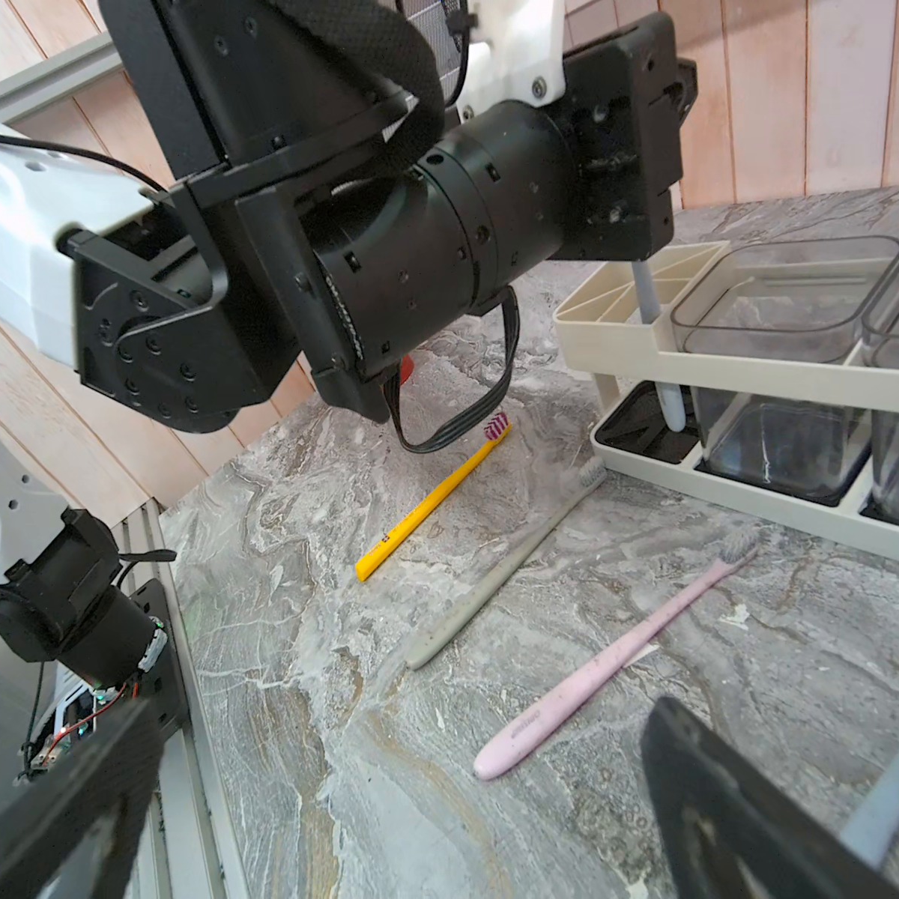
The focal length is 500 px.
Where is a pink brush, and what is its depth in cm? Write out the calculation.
Pixel: (530, 728)
Endpoints: (478, 774), (753, 531)
Apparent span = √((753 − 478)² + (774 − 531)²) = 367 px
Actual span ≈ 19.4 cm
Depth = focal length × actual span / apparent span = 500 × 19.4 / 367 = 26.4 cm
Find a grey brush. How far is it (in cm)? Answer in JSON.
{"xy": [870, 831], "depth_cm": 17.6}
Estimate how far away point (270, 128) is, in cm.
13.9
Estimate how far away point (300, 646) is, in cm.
37.5
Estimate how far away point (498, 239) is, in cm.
17.4
